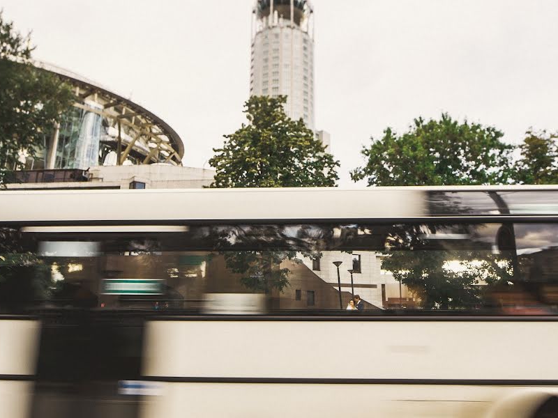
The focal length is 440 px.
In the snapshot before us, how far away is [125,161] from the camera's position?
73178 mm

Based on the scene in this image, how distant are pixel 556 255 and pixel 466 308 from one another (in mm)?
1061

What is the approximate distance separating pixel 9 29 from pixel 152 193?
61.2 ft

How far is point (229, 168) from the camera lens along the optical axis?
21.4 metres

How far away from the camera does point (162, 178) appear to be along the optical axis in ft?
161

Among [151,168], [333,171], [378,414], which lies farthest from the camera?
[151,168]

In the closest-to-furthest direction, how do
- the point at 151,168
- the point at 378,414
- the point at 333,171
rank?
the point at 378,414 → the point at 333,171 → the point at 151,168

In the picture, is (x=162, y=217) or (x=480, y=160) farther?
(x=480, y=160)

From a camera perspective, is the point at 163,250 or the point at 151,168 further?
the point at 151,168

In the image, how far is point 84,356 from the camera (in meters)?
4.48

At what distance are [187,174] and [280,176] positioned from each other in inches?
1260

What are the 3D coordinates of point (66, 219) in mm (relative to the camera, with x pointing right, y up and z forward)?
(-2267, -108, 4763)

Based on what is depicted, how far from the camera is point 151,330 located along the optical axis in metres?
4.40

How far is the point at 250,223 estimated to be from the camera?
4586mm

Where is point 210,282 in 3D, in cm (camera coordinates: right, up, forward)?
(-69, -74, 443)

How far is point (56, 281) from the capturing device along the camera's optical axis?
460 cm

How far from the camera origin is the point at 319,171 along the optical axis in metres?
22.0

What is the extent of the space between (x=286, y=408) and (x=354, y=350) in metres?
0.85

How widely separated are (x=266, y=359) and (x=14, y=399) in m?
2.56

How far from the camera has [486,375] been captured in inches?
163

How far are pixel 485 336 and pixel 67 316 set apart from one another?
13.7ft

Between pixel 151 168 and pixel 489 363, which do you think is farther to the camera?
pixel 151 168

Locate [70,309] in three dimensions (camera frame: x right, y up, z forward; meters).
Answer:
(-2.12, -1.03, 4.55)
